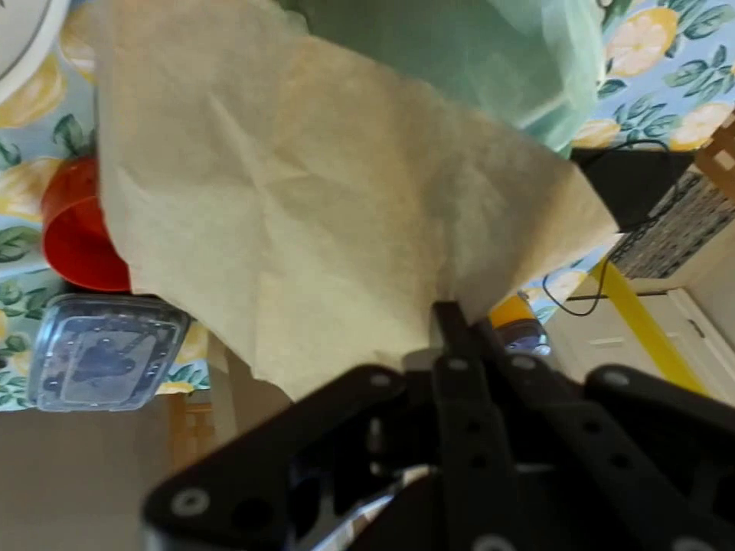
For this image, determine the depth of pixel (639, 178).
Roughly 74.7 cm.
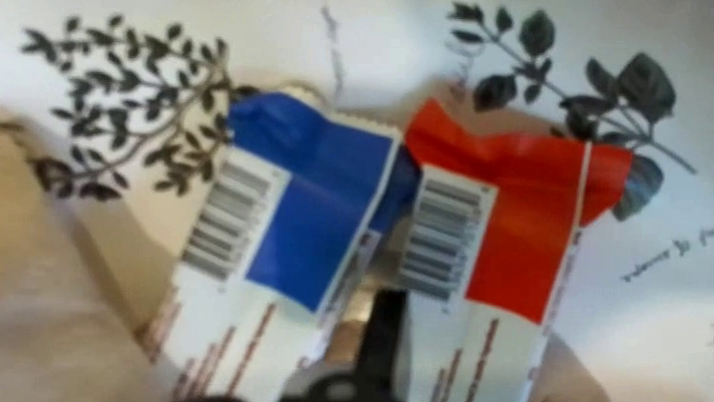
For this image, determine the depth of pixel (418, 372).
Roughly 16.2 cm.
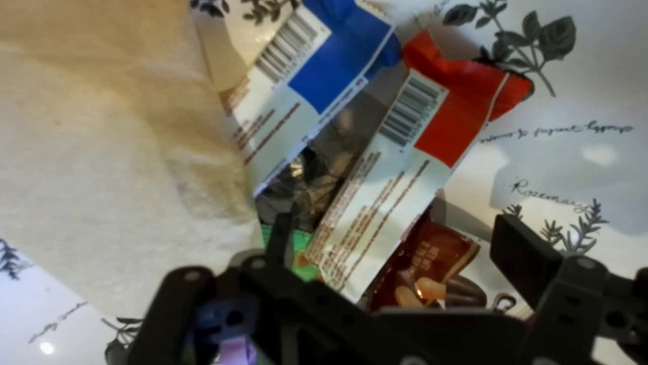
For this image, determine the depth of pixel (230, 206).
Roughly 15.7 cm.
